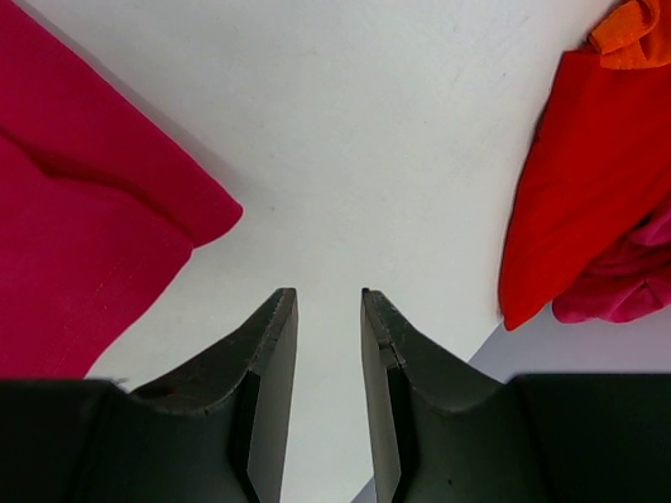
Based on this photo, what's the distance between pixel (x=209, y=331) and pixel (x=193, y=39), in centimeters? 15.3
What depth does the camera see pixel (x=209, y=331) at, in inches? 10.7
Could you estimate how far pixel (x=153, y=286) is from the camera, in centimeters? 20.7
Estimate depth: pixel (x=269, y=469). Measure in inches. 3.9
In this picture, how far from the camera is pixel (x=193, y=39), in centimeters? 18.2
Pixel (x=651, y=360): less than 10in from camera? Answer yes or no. no
